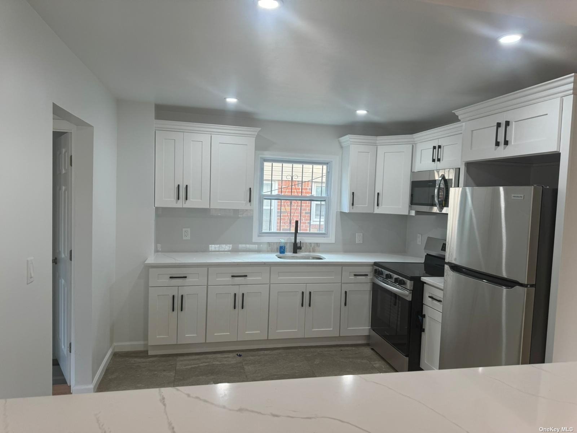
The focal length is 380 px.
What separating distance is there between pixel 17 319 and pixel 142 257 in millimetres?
2070

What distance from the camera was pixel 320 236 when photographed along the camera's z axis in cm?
458

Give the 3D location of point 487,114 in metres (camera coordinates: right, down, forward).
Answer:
(1.45, -0.75, 2.74)

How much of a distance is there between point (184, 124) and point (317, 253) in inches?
82.2

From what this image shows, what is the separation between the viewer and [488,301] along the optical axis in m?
2.45

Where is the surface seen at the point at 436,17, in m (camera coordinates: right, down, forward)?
(0.69, -0.93, 1.75)

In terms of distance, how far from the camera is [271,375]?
11.0 ft

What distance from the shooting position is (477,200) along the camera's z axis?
8.31 feet

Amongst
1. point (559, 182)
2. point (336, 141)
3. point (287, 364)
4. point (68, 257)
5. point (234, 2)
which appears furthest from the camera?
point (336, 141)

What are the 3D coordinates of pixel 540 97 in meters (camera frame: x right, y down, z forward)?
(1.55, -0.73, 2.31)

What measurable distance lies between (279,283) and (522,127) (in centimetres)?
249

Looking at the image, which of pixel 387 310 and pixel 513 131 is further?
pixel 387 310

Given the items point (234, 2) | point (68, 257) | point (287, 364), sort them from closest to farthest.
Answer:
point (234, 2), point (68, 257), point (287, 364)

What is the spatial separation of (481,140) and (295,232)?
2188mm

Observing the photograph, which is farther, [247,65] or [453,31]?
[247,65]

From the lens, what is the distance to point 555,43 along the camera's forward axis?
2002 millimetres

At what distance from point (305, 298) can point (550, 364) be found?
2.74m

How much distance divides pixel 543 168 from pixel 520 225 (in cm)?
104

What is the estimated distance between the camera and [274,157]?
4.37 meters

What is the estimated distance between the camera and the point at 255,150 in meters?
4.29

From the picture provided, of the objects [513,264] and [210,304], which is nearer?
[513,264]

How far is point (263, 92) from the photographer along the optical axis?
10.4 feet

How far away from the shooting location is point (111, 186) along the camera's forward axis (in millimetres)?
3467
